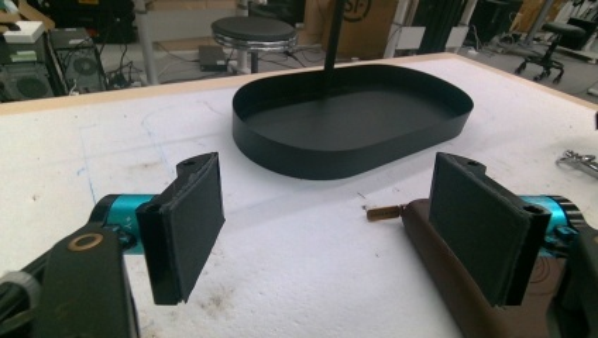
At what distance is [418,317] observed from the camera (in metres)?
0.17

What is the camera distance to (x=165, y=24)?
1.65 meters

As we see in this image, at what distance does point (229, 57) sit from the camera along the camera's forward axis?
7.013 ft

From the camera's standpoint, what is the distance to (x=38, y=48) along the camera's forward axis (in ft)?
3.83

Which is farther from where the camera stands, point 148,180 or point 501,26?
point 501,26

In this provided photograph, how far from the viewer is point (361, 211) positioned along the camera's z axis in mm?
234

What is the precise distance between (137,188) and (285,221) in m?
0.11

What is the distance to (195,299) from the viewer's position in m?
0.17

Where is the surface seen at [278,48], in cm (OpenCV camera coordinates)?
(-7.5, -43.7, 110.8)

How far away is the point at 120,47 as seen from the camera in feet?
6.70

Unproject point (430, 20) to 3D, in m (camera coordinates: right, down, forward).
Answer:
(0.578, -0.653, 1.334)

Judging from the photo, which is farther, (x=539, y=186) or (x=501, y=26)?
(x=501, y=26)

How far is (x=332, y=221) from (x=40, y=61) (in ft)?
4.52

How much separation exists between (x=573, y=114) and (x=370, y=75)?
309mm

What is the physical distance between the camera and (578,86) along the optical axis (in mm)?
2734

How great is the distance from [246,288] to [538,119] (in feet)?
1.50

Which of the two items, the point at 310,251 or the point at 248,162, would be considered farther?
the point at 248,162

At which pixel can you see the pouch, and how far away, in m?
(436, 259), 0.184 m
